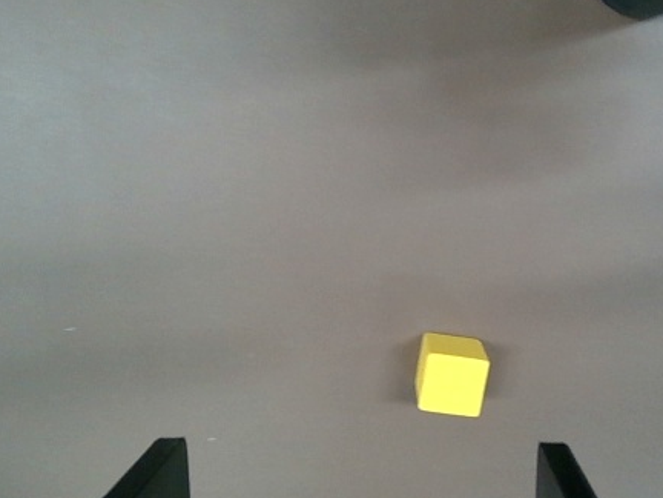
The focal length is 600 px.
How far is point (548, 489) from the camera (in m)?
0.134
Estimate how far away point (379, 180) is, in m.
0.485
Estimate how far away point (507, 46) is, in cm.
46.7
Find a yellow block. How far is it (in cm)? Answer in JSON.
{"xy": [453, 365], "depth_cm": 46.9}
